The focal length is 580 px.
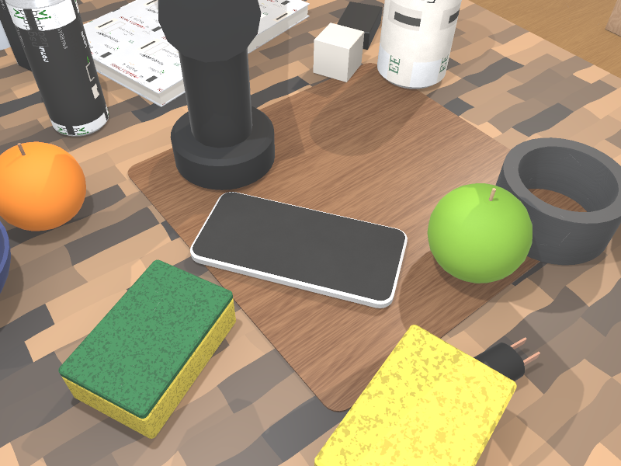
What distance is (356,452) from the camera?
1.025ft

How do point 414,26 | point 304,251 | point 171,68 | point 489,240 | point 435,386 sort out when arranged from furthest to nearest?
point 171,68 > point 414,26 > point 304,251 > point 489,240 > point 435,386

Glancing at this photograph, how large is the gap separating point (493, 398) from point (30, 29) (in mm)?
442

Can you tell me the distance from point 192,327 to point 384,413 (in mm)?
132

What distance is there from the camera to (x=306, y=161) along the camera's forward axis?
53.4 centimetres

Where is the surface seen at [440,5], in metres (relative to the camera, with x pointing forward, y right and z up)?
(0.542, 0.122, 0.213)

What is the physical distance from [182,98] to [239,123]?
14.8 cm

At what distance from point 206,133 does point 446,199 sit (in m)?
0.203

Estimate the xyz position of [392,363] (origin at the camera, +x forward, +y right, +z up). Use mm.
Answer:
(349, 49, -78)

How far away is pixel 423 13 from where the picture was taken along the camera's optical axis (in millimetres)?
547

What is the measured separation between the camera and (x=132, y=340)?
36.4 cm

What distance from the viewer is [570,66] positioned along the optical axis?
0.655 metres

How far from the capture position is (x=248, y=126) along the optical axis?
0.495 metres

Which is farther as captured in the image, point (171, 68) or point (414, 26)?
point (171, 68)

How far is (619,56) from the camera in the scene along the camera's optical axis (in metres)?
1.987

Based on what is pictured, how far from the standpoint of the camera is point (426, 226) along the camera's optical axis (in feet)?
1.580

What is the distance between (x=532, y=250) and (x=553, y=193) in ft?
0.276

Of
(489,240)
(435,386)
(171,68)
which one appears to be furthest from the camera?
(171,68)

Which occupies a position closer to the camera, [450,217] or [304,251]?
[450,217]

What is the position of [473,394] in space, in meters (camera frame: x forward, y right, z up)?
(0.337, 0.095, -0.094)

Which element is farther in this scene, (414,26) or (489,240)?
(414,26)

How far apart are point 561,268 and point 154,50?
46.4cm

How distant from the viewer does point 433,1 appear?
1.768 feet
